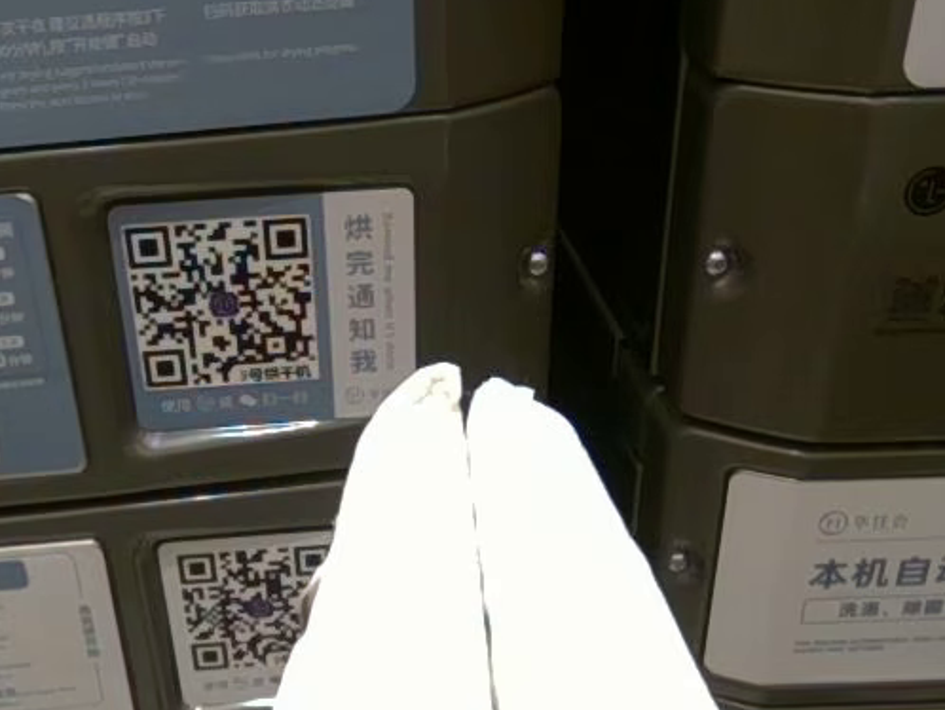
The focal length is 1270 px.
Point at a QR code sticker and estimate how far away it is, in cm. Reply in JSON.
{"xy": [226, 314], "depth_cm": 42.7}
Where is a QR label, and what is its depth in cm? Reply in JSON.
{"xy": [236, 579], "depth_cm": 49.3}
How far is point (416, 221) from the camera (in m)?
0.418
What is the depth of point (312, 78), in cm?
38.5
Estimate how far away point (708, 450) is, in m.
0.492
